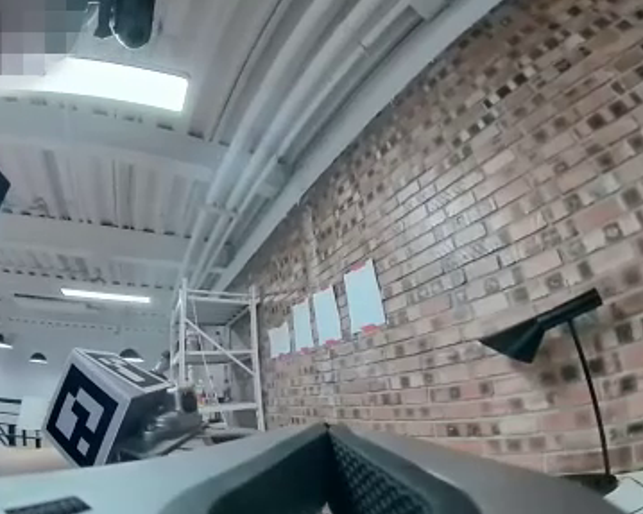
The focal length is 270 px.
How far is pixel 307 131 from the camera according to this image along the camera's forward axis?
193.2 centimetres

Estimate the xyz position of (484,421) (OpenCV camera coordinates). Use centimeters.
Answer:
(49.2, 48.9, 64.5)

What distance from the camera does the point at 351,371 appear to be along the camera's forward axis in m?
1.166

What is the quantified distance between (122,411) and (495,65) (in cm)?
129.2

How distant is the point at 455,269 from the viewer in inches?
33.25

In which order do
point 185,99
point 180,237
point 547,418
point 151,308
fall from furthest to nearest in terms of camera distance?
point 151,308
point 180,237
point 185,99
point 547,418

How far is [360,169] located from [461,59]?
68.2 cm

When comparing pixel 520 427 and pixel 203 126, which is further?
pixel 203 126

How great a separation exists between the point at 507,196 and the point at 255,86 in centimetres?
169.7

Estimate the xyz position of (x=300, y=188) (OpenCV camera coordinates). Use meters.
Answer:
(-0.153, -0.485, 1.901)

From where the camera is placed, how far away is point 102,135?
1.513 metres

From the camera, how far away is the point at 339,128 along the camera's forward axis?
1.598m

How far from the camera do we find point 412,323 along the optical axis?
0.947 meters

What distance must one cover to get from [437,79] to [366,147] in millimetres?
477

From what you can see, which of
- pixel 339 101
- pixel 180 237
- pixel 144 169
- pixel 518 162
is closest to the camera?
pixel 518 162

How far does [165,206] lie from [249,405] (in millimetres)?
2130

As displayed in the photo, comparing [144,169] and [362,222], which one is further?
[144,169]

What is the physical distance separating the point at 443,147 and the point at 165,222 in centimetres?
292.6

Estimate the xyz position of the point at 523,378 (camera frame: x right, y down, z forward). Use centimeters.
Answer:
(56.1, 32.7, 59.0)

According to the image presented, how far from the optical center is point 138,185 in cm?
227.3

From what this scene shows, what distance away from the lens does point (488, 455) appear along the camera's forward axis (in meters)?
0.600

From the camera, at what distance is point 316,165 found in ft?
5.754
